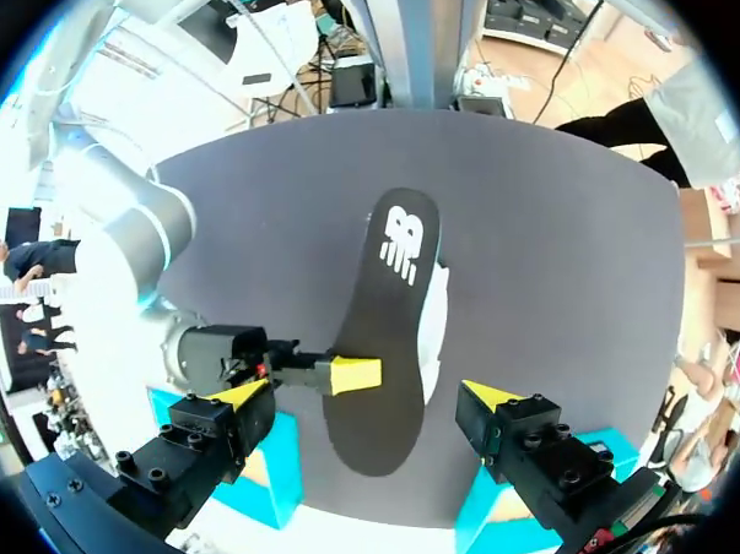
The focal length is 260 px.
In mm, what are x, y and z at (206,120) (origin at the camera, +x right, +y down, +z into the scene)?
(-1263, -1242, 1459)

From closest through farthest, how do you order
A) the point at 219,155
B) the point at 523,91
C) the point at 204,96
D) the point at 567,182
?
1. the point at 567,182
2. the point at 219,155
3. the point at 523,91
4. the point at 204,96

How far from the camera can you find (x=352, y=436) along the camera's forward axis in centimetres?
20.0

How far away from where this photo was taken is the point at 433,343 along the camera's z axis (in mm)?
328

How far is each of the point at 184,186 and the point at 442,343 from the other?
28.80 inches

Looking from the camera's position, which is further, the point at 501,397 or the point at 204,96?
the point at 204,96

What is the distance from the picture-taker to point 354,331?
0.203 meters

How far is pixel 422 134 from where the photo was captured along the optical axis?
1.407 ft

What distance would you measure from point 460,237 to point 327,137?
1.057 ft

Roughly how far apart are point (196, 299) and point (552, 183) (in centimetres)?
81.9

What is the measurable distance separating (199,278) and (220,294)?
8.3 centimetres

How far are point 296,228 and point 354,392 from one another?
357 millimetres

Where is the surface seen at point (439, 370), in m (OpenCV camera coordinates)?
(0.124, 0.165, 0.426)

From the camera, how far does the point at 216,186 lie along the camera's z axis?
0.516m

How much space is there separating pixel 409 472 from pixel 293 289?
1.500 feet

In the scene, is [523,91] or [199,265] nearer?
[199,265]

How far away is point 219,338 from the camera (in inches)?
7.32

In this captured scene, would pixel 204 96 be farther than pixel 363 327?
Yes

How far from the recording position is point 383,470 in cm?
19.3

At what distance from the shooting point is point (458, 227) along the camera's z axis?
42.0 cm

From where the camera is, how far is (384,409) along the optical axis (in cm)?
19.7

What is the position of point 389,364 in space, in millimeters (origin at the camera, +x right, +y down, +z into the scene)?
(16, 69, 197)

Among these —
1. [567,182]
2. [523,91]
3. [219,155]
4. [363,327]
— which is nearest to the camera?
[363,327]
